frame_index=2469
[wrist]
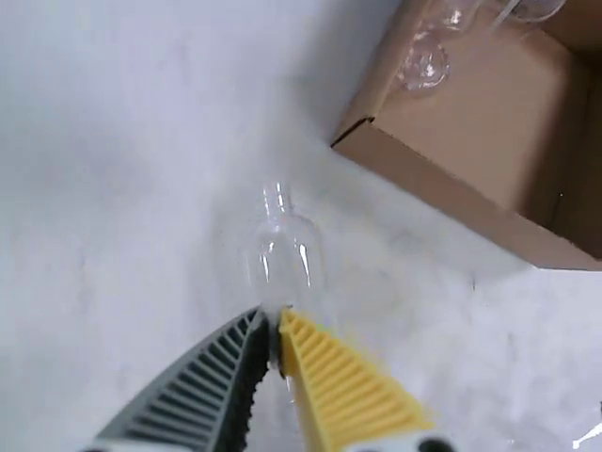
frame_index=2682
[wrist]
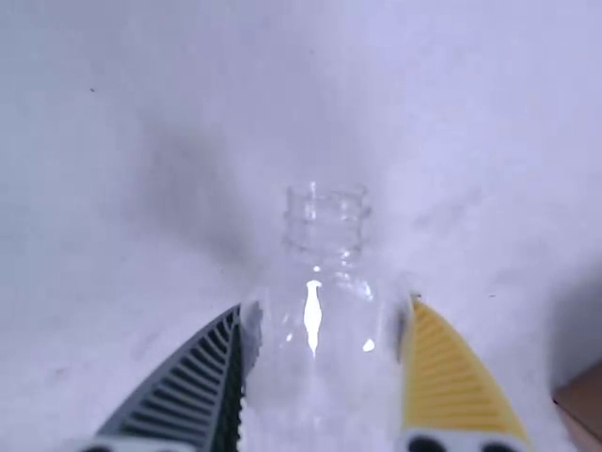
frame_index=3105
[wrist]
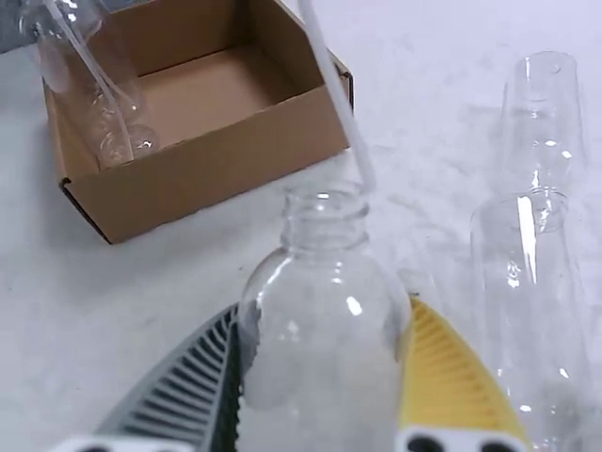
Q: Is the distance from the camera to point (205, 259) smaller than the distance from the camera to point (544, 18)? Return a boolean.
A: true
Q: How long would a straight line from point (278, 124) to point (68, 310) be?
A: approx. 0.149 m
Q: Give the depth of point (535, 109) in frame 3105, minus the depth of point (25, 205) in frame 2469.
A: 0.087 m
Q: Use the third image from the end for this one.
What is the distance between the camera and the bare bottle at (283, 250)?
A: approx. 0.225 m
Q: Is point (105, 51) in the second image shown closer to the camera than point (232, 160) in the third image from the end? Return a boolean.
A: true
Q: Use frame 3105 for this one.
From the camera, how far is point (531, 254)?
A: approx. 0.217 m
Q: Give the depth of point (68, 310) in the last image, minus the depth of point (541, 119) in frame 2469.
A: -0.057 m
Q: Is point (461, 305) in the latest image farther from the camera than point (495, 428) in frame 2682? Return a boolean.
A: true
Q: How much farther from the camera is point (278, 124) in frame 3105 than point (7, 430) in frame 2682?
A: 0.099 m
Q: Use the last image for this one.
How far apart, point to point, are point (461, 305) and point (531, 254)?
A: approx. 0.049 m
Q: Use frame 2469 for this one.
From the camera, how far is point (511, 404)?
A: approx. 0.260 m
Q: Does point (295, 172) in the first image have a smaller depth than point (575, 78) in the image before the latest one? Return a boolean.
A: false
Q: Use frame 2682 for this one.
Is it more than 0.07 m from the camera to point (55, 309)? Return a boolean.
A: true
